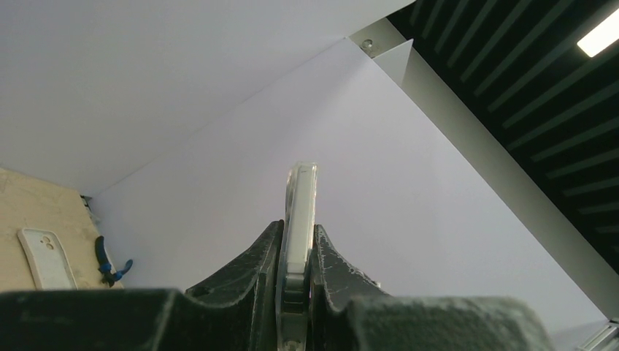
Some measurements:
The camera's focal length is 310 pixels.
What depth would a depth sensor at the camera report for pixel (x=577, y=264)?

The camera is 2398mm from pixel (x=577, y=264).

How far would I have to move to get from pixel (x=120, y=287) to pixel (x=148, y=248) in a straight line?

I'd say 126mm.

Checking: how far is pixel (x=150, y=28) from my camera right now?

About 599mm from the camera.

